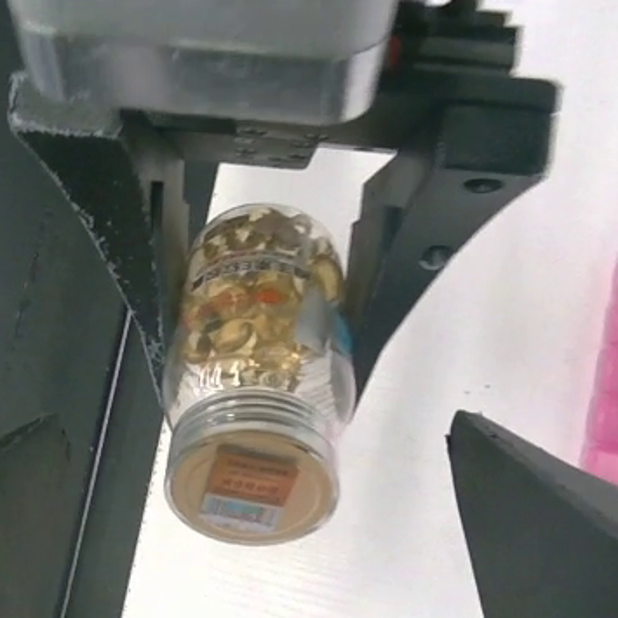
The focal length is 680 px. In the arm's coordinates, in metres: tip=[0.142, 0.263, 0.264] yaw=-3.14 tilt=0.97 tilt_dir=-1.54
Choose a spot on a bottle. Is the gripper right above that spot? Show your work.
Bottle: pixel (256, 382)
Where the gripper would land: (258, 432)
Gap right in the picture ~ -0.001 m
Gap up in the picture ~ 0.012 m
Picture right, in the arm's axes = (cos(yaw), sin(yaw)) = (cos(-3.14), sin(-3.14)) = (-1.000, -0.002)
Picture up, in the arm's axes = (-sin(yaw), cos(yaw)) = (0.002, -1.000)
Move = gap right * picture right + gap up * picture up = -0.001 * (-1.000, -0.002) + 0.012 * (0.002, -1.000) = (0.001, -0.012) m
Goal = tip + move = (0.142, 0.263) + (0.001, -0.012) = (0.143, 0.251) m
Distance to move = sqrt(0.001**2 + (-0.012)**2) = 0.012 m
Lined up (within 0.02 m)? 0.012 < 0.02, so yes
